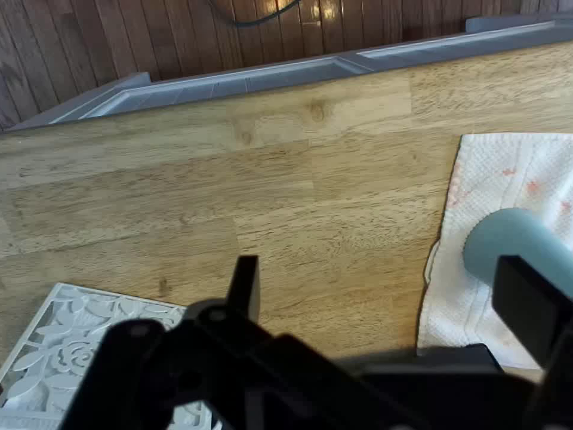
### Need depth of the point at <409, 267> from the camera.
That's 47.4 cm.

